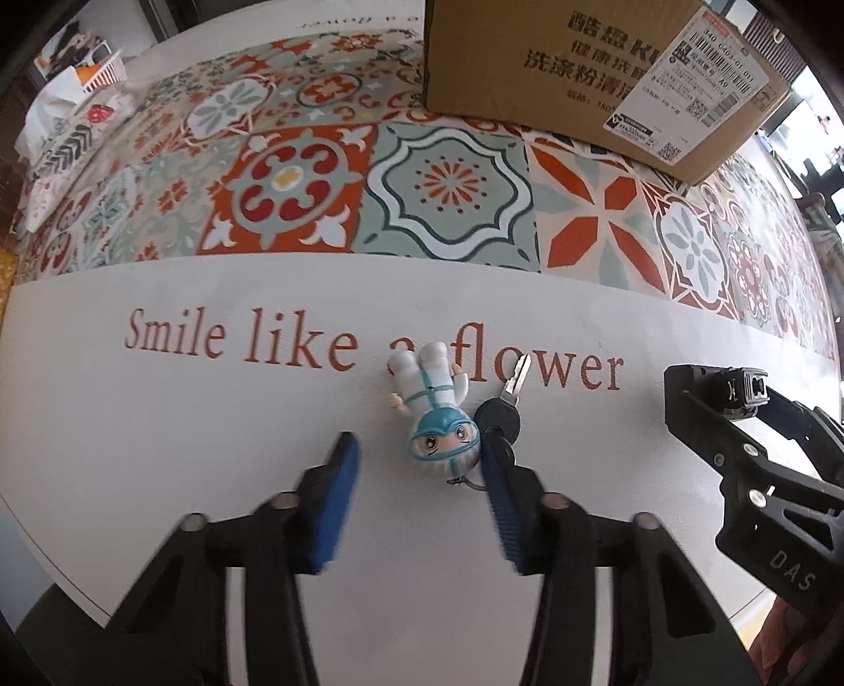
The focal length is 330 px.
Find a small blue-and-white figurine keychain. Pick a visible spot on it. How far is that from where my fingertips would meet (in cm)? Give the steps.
Where the fingertips would meet: at (417, 443), depth ~ 13.1 cm
Small blue-and-white figurine keychain: at (432, 387), depth ~ 11.8 cm
Forward = object depth - fingertip depth = 11.8 - 13.1 = -1.3 cm
Right of the fingertips ~ 0.5 cm
Down from the fingertips ~ -2.5 cm
Total distance = sqrt(forward**2 + right**2 + down**2) = sqrt((-1.3)**2 + 0.5**2 + (-2.5)**2) = 2.9 cm
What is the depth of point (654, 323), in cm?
14.7
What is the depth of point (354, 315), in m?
0.141
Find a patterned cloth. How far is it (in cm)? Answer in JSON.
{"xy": [306, 144], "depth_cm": 16.0}
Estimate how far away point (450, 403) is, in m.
0.117
